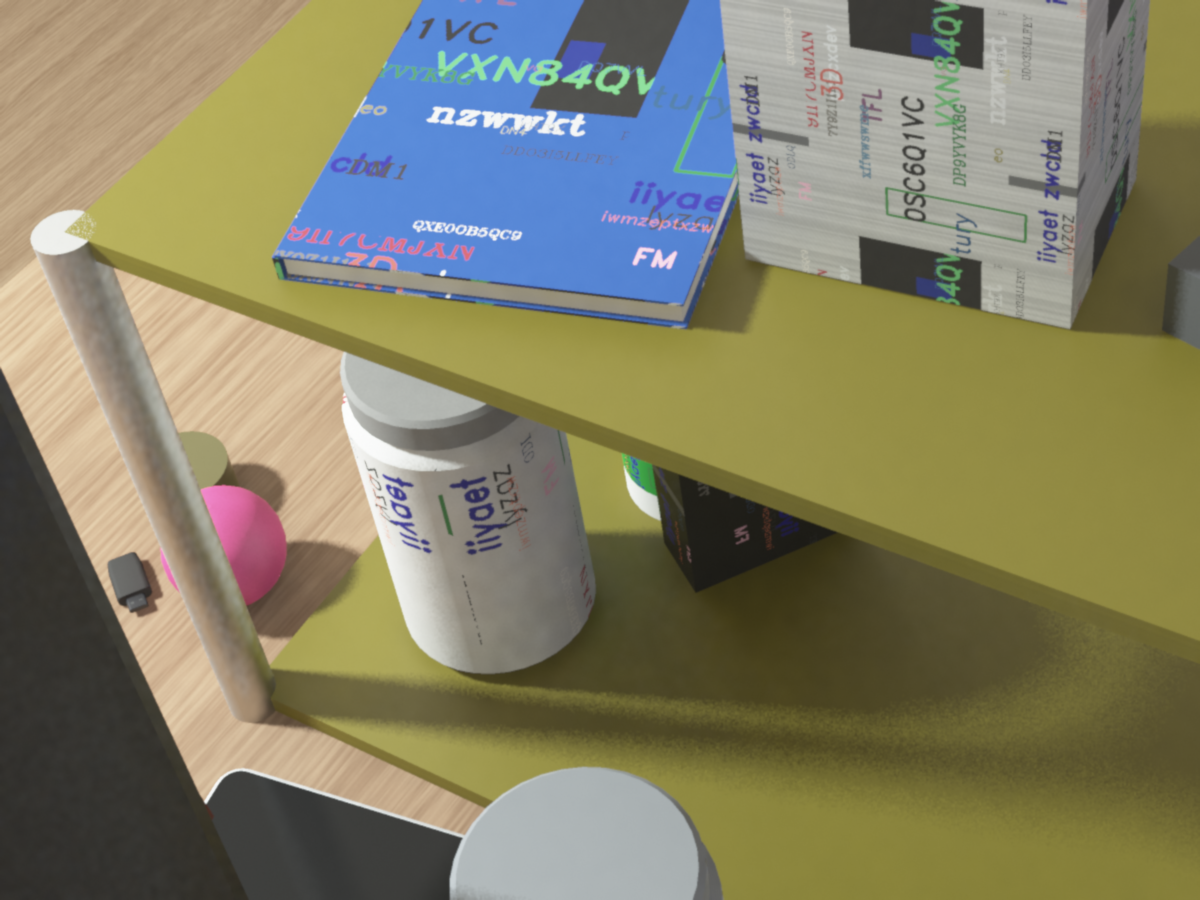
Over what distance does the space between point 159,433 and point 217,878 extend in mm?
168

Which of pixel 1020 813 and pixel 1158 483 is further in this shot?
pixel 1020 813

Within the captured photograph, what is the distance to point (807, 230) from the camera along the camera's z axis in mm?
590

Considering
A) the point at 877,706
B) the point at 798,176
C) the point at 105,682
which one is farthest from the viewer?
the point at 877,706

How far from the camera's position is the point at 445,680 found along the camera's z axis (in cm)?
82.1

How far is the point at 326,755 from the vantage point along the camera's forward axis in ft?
2.671

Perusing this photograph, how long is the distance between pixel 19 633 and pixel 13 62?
2.040 meters

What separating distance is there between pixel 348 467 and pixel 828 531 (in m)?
0.215

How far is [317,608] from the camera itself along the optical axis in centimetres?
85.4

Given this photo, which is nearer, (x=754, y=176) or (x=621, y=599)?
(x=754, y=176)

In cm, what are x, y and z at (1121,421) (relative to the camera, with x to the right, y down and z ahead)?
(13.6, -0.7, 54.9)

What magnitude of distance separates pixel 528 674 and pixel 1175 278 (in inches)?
13.58

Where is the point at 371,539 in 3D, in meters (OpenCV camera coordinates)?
(-0.096, 0.038, 0.887)

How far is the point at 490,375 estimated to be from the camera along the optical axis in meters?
0.590

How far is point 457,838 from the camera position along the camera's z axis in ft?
2.529

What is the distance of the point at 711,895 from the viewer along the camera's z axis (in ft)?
1.980

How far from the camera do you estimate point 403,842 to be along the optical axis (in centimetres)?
77.3
